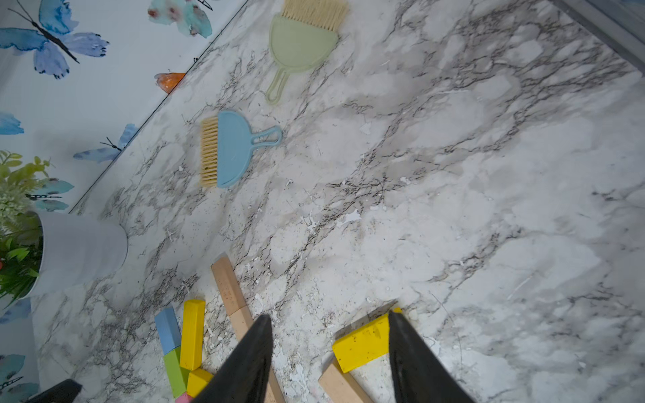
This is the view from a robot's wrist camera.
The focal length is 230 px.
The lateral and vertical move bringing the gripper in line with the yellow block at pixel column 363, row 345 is 43 mm right and 158 mm down.
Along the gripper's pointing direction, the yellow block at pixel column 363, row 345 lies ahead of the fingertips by 95 mm.
